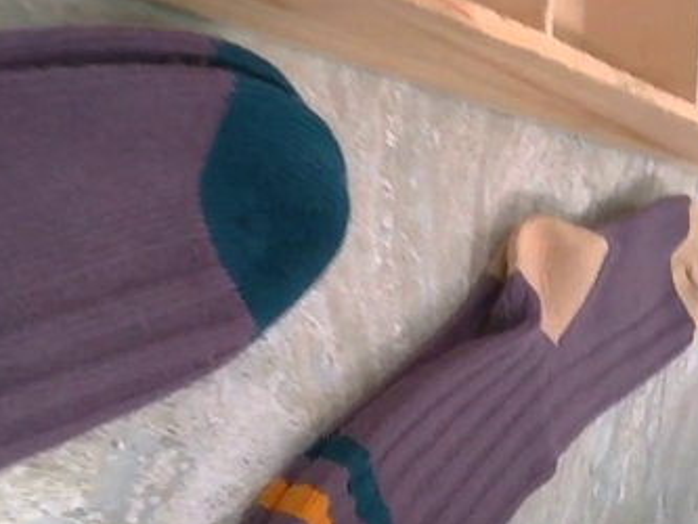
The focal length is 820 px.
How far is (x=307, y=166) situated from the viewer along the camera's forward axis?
0.630ft

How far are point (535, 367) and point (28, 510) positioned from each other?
190 mm

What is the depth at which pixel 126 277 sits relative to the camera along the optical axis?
172 millimetres

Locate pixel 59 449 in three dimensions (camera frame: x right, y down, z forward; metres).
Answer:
(-0.064, 0.041, 0.176)

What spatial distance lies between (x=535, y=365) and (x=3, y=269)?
0.202 metres

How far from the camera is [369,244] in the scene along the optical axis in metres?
0.250

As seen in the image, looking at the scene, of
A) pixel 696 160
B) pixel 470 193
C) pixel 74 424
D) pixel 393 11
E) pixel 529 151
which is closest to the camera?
pixel 74 424

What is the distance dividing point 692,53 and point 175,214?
8.30 inches

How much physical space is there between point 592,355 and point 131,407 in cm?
22.3

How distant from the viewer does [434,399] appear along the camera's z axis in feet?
0.842

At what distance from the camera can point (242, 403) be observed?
0.703ft

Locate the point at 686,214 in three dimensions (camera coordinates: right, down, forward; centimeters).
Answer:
(15.8, -2.2, 39.3)

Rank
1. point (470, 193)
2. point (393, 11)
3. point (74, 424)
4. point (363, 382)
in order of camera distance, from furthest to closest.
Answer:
point (470, 193) > point (363, 382) > point (393, 11) > point (74, 424)

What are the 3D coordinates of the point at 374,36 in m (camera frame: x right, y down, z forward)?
(0.006, -0.056, 0.211)

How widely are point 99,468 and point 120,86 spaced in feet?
0.278

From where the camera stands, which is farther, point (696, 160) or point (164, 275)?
point (696, 160)

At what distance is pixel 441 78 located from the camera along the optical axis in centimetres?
25.1

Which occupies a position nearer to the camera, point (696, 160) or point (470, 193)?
point (470, 193)

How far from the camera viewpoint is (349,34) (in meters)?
0.209

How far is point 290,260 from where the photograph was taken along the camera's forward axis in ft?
0.640

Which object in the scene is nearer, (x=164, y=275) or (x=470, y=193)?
(x=164, y=275)

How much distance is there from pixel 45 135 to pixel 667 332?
12.50 inches

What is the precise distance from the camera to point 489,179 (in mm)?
297
